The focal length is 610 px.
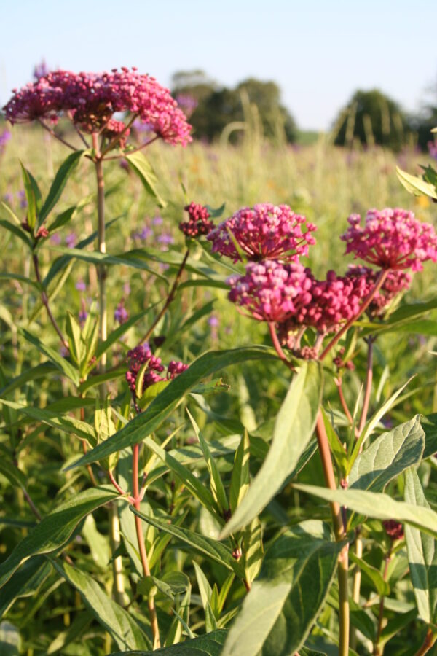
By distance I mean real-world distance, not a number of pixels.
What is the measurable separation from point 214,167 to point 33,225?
551cm

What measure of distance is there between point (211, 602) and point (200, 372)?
1.82 feet

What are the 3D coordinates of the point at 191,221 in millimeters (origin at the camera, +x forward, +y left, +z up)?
(1359, 61, 236)

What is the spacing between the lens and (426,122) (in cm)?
2014

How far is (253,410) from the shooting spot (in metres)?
2.41

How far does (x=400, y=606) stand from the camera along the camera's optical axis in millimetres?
1392

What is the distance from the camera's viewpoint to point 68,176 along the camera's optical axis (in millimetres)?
1356

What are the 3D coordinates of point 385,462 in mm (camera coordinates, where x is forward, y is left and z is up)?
(886, -243, -195)

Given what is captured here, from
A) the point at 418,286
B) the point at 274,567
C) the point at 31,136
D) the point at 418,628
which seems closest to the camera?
the point at 274,567

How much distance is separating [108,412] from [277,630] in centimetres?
50

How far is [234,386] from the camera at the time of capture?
2562 mm

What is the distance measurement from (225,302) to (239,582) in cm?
163

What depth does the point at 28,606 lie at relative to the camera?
1573 millimetres

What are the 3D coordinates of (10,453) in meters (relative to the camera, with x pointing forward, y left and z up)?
(1.40, 0.48, -0.29)

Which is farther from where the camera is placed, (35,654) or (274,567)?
(35,654)

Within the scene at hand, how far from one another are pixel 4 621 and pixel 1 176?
318cm

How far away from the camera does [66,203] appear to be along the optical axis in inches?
116

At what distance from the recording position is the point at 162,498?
2094 mm

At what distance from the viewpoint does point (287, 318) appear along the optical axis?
779 mm

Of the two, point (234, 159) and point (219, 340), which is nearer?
point (219, 340)

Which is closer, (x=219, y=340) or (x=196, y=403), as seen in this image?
(x=196, y=403)

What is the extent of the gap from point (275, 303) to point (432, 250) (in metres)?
0.27

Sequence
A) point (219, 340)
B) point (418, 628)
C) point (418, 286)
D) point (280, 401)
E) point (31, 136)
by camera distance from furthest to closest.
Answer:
point (31, 136)
point (418, 286)
point (219, 340)
point (280, 401)
point (418, 628)
